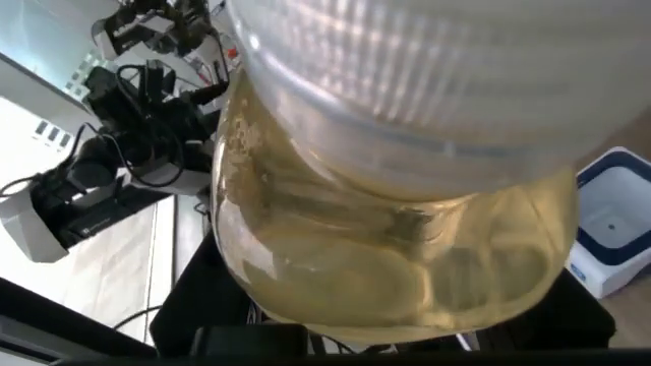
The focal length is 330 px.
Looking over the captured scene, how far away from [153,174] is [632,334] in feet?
2.06

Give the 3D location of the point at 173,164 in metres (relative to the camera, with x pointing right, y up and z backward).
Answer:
(-0.250, 0.029, -0.546)

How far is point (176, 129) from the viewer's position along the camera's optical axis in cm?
54.8

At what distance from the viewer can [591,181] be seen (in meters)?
0.33

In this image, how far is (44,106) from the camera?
2433 millimetres

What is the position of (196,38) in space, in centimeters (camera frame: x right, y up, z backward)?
(-68.6, 77.0, -176.8)

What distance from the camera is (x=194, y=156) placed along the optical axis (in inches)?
22.09

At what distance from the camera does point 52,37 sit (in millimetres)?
2333

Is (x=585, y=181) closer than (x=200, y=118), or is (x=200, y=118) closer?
(x=585, y=181)

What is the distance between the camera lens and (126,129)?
51.5 centimetres

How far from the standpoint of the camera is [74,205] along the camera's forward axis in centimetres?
57.4

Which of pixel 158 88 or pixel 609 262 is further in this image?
pixel 158 88

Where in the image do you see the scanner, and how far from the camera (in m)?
[610,218], 0.306 m

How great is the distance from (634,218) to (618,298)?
8.3 centimetres

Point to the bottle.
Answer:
[397,224]

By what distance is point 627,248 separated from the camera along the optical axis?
0.944 feet

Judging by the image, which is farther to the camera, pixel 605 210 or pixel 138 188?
pixel 138 188

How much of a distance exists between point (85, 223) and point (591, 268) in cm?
72.7

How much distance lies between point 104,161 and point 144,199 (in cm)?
9.4
